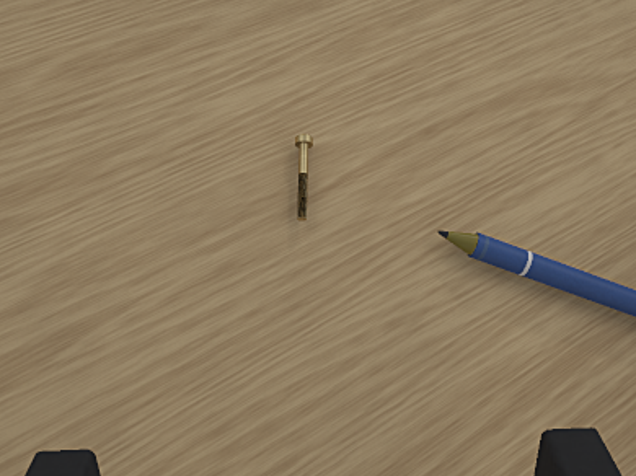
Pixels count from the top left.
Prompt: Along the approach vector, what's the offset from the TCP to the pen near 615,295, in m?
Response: 0.093

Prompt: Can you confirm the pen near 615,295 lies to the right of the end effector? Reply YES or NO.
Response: YES

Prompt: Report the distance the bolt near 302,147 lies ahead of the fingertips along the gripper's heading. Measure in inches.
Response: 4.5

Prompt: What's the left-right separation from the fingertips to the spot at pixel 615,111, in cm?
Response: right: 11.3

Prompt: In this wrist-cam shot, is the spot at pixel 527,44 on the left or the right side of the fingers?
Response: right

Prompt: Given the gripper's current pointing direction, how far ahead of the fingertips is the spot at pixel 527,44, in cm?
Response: 16.7

